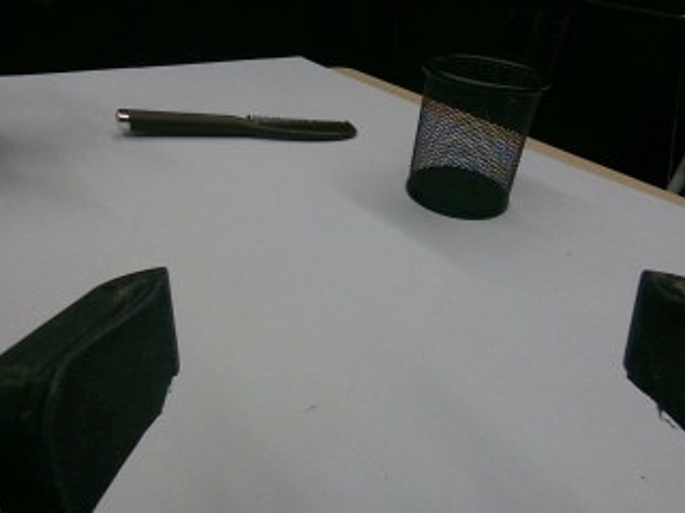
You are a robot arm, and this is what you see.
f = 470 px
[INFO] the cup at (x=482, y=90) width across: 7.5 cm
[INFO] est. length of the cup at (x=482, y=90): 12.1 cm
